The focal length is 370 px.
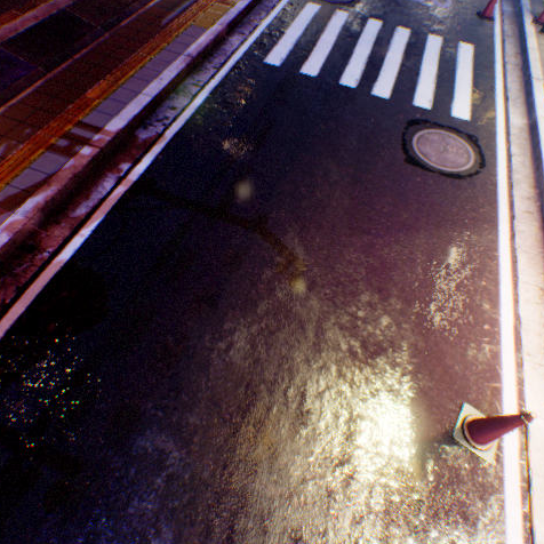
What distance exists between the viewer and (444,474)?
352 cm

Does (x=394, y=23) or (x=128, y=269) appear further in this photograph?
(x=394, y=23)

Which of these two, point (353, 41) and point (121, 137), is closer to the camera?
point (121, 137)

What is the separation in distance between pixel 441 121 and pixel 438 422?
17.1 feet

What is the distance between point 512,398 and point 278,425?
2.50 metres

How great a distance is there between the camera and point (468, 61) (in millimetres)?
7722

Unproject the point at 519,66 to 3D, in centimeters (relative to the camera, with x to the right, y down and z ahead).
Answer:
(552, -459, 777)

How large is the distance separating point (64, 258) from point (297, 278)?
2.75m

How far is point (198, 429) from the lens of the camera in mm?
3524

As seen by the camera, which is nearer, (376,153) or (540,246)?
(540,246)

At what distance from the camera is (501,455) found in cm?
365

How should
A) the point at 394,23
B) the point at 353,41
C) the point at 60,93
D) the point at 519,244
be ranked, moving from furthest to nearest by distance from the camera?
the point at 394,23 → the point at 353,41 → the point at 60,93 → the point at 519,244

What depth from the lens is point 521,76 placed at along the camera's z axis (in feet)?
24.8

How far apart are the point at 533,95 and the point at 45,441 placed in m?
9.30

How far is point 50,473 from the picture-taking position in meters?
3.25

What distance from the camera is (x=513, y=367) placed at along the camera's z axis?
4.12 m

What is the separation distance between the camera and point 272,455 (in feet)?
11.4

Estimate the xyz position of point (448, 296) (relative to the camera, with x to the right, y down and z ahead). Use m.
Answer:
(2.17, 0.28, 4.52)

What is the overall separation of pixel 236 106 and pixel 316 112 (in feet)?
4.60

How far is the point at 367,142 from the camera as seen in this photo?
19.5 feet

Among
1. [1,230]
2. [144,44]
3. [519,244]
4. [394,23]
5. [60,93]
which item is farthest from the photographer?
[394,23]

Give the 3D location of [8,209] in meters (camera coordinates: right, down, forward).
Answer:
(-3.13, -0.76, 4.33)

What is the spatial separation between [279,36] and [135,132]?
4.24 metres
